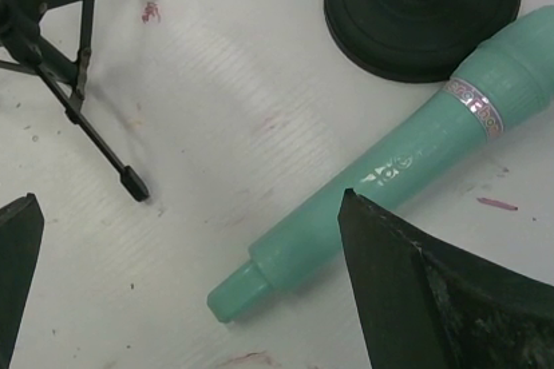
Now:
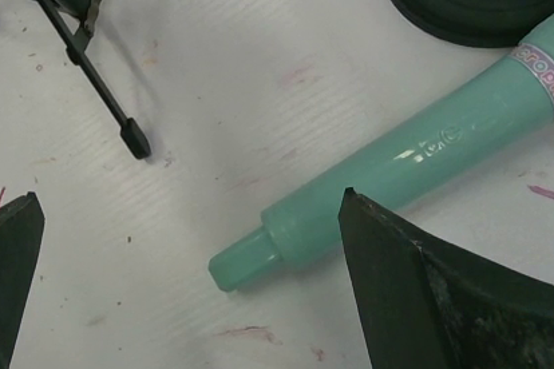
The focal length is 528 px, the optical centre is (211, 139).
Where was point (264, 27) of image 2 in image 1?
[233, 83]
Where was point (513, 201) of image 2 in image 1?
[465, 212]
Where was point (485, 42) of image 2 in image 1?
[423, 78]
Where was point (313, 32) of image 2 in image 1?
[277, 84]
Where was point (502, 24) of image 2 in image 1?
[435, 62]
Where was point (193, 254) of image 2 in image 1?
[192, 293]
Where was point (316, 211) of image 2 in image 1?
[296, 240]
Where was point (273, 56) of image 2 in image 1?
[244, 108]
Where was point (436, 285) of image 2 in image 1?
on the gripper
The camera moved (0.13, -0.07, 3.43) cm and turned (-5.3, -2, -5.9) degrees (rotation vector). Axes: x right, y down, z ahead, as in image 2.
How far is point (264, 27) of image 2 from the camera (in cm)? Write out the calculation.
In image 1: (233, 83)
Lens distortion: small
With the camera's turn undone = (233, 83) rotated by (5.3, 2, 5.9) degrees = (260, 36)
Disparity in y = 36 - 27 = 9 px, too small to triangulate
Estimated depth: about 29.3 cm
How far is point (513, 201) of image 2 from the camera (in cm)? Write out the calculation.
In image 1: (465, 212)
Lens distortion: small
With the camera's turn undone = (465, 212) rotated by (5.3, 2, 5.9) degrees = (479, 190)
Disparity in x = 479 - 513 = -34 px
Pixels from centre = 479 - 211 = 268 px
Depth = (focal length * move right - pixels from centre * move ahead) / disparity = (528 * 0.13 - 268 * 3.43) / (-34) = (68.64 - 919.24) / (-34) = -850.6 / (-34) = 25.0 cm
